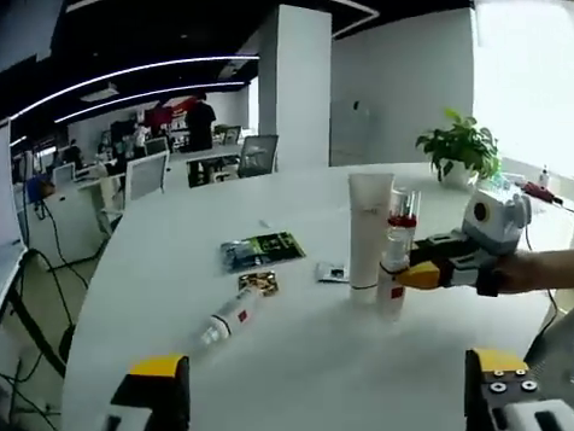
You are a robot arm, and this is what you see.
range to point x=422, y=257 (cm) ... 27.1
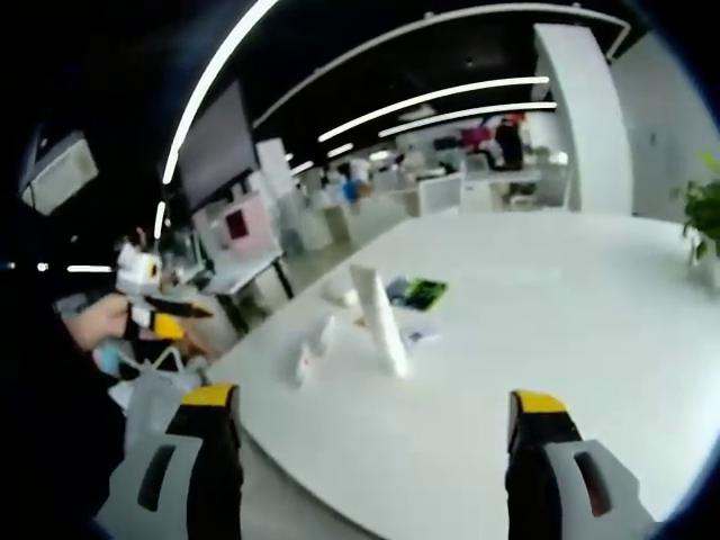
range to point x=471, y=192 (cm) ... 213.4
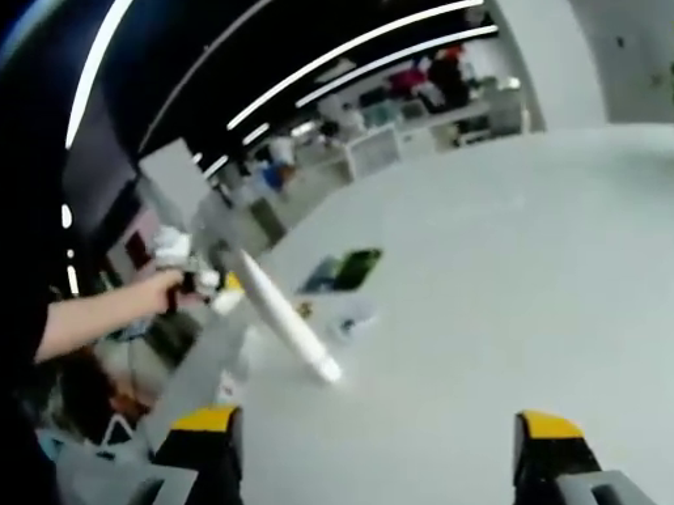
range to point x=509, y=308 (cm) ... 25.5
